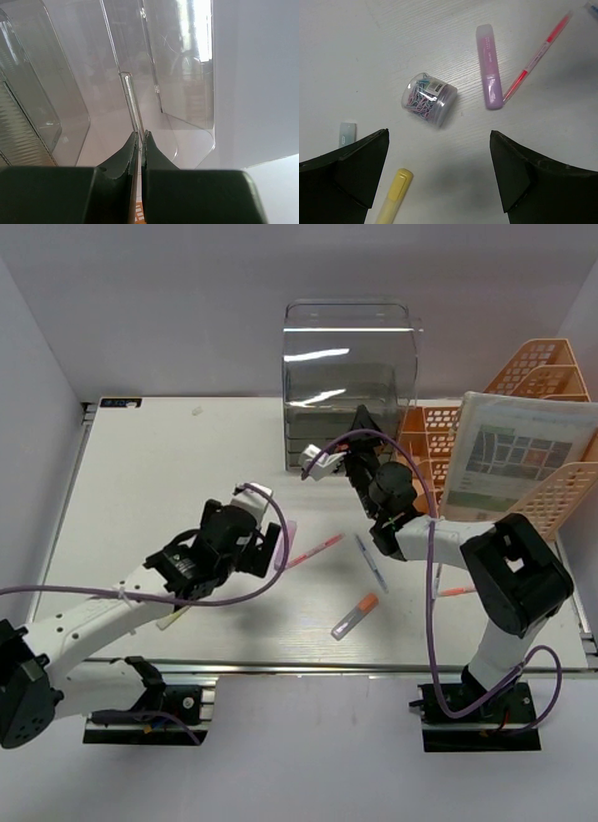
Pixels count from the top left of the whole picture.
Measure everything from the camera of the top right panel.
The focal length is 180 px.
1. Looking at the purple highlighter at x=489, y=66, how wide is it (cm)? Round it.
2
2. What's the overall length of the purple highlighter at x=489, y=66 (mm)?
120
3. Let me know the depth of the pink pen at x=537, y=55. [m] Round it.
0.25
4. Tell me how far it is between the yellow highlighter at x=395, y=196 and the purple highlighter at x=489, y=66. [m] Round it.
0.23
